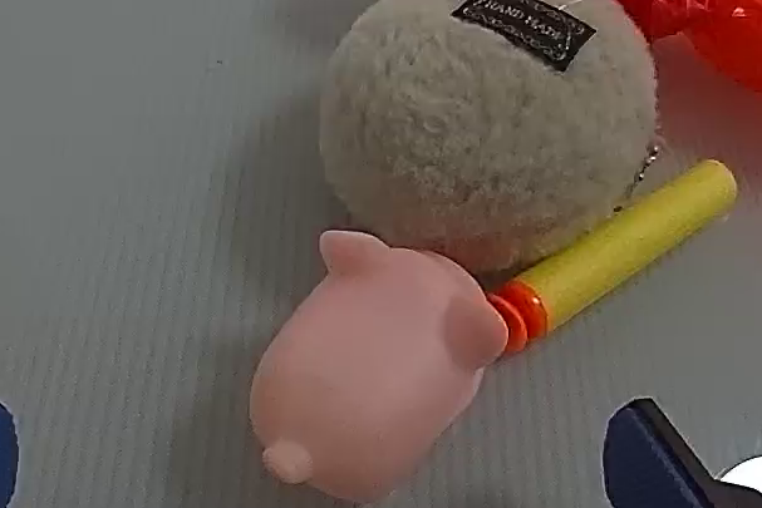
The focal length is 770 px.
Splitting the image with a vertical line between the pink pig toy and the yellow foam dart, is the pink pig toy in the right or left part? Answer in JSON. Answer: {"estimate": "left"}
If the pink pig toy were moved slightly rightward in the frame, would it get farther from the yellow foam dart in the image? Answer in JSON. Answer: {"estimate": "no"}
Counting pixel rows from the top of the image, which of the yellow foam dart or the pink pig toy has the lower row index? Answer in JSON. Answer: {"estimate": "the yellow foam dart"}
